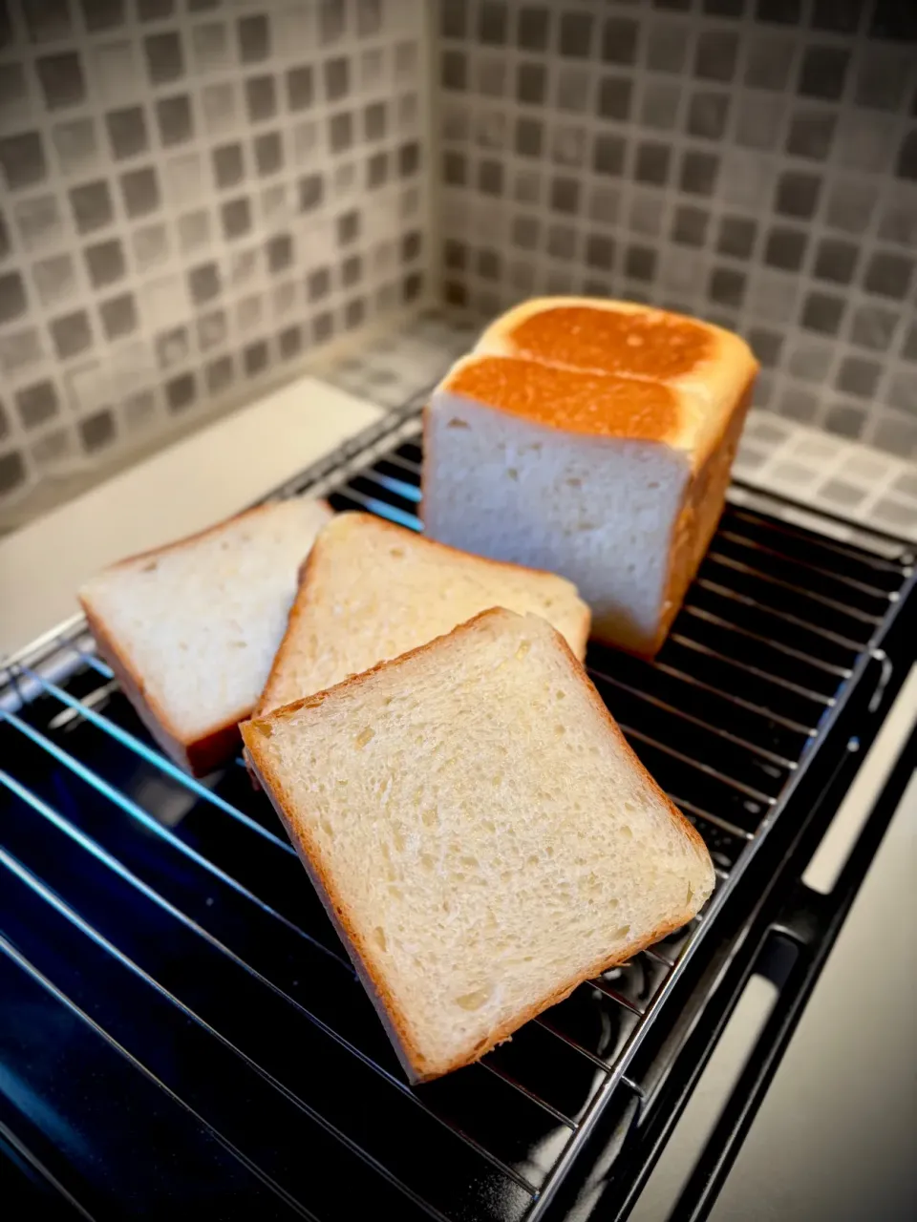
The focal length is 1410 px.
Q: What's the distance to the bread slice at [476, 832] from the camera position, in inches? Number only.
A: 15.4
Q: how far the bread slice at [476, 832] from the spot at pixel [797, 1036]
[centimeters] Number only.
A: 10.8
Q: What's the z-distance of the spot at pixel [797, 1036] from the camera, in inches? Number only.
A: 15.7
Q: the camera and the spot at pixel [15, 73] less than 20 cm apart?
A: no
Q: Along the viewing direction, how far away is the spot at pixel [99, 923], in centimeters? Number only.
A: 42.1
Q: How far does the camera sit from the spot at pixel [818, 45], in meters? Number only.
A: 0.532
